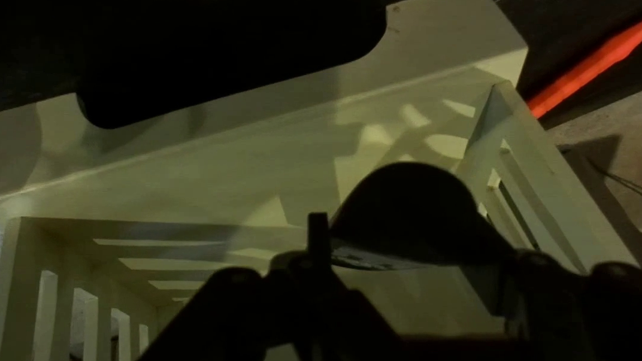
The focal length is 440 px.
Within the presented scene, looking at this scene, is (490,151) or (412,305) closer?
(490,151)

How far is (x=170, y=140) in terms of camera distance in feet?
1.021

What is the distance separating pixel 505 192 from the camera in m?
0.383

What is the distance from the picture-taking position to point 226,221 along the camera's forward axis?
1.323 ft

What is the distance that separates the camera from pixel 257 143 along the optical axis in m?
0.326

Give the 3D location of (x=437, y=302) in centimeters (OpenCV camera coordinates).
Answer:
(12.8, 13.5, 48.3)

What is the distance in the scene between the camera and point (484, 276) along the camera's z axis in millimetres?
144

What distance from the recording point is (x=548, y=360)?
78 millimetres

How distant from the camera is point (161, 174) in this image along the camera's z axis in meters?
0.326

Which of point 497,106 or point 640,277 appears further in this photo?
point 497,106

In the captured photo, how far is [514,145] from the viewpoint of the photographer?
1.087 feet

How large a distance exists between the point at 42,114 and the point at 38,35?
0.063m

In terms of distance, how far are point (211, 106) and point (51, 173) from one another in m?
0.123

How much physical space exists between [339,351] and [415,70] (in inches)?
10.44

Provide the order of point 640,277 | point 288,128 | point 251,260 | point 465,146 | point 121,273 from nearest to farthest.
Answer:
1. point 640,277
2. point 288,128
3. point 465,146
4. point 121,273
5. point 251,260

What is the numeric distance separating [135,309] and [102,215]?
0.525 ft

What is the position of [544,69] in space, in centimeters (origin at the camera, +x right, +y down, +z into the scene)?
(23.5, -11.7, 46.5)
